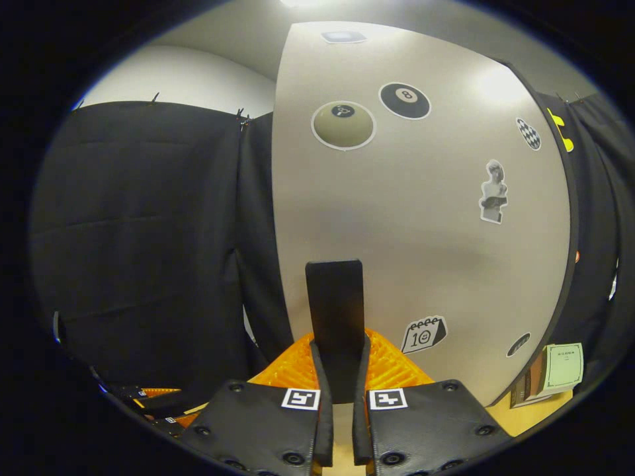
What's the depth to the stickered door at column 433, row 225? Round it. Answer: 0.14 metres
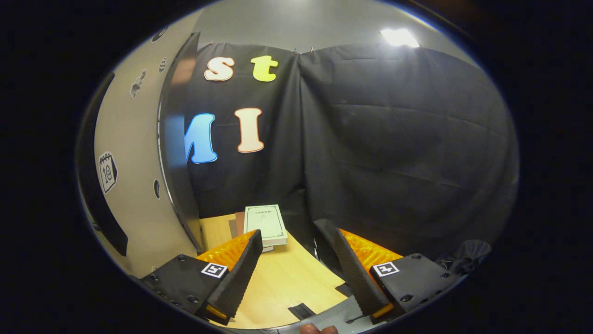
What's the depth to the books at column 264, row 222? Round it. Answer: 0.54 metres
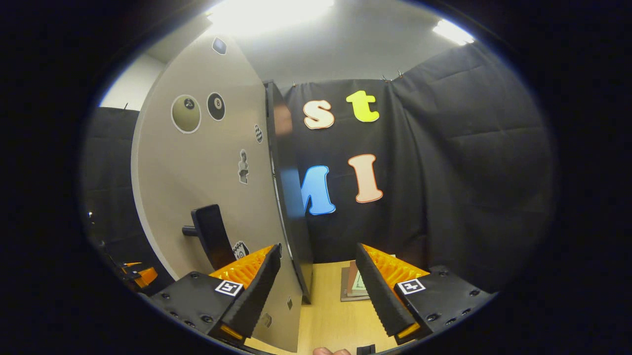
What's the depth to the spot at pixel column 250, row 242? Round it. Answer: 0.21 metres
